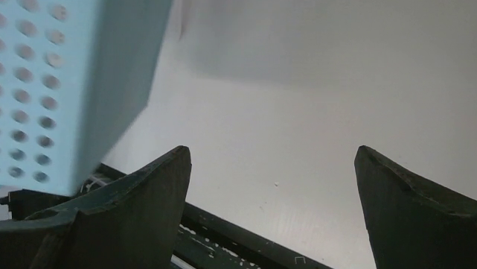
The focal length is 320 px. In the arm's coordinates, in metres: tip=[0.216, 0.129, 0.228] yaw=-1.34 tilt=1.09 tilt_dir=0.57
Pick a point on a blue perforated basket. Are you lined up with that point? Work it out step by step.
Blue perforated basket: at (33, 48)
Going straight down, the gripper lands at: (389, 149)
Offset right in the image ≈ -0.147 m
Offset up in the image ≈ 0.061 m
Image right, in the arm's axes = (cos(yaw), sin(yaw)) = (cos(-1.34), sin(-1.34)) = (0.229, -0.973)
Image up, in the arm's axes = (-sin(yaw), cos(yaw)) = (0.973, 0.229)
Move = offset right * image right + offset up * image up = -0.147 * (0.229, -0.973) + 0.061 * (0.973, 0.229) = (0.026, 0.157) m
New position = tip + move = (0.216, 0.129) + (0.026, 0.157) = (0.242, 0.286) m
Distance to move = sqrt(0.026^2 + 0.157^2) = 0.159 m
Lined up (within 0.02 m)? 0.159 >= 0.02, so no
